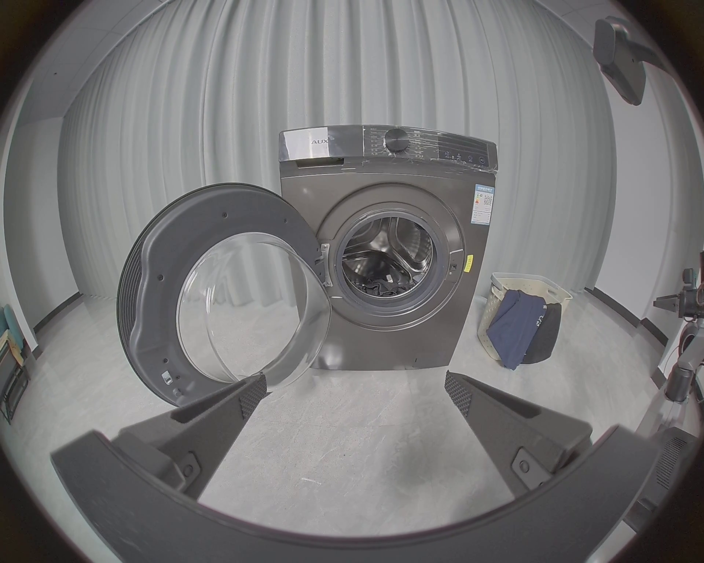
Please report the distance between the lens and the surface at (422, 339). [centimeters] Maybe 64.8 cm.
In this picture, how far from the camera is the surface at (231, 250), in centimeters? 26.8 cm from the camera.
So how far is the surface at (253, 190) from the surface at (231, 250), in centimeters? Close to 11.0 cm.
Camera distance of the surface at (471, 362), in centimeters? About 74.3 cm.
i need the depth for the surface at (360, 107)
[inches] I'd estimate 30.1 in.
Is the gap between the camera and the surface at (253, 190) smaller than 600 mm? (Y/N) Y
